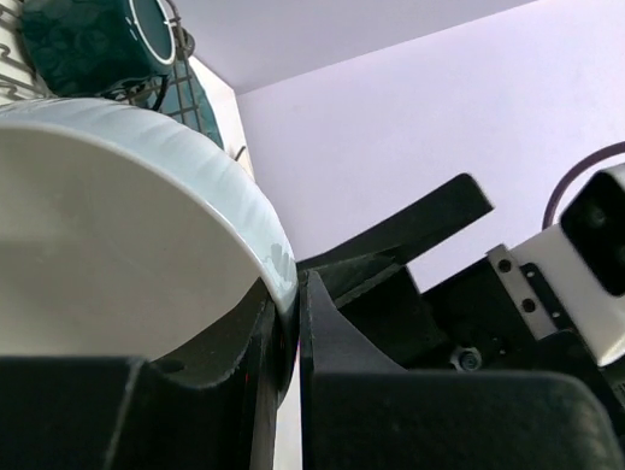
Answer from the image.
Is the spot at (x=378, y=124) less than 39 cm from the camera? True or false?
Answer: False.
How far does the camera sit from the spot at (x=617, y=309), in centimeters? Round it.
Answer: 19 cm.
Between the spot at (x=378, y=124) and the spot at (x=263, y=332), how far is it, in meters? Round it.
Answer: 0.86 m.
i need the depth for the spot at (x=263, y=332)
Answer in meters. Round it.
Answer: 0.09 m.
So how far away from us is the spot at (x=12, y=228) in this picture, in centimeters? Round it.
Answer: 13 cm.
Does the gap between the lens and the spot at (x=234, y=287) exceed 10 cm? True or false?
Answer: True.
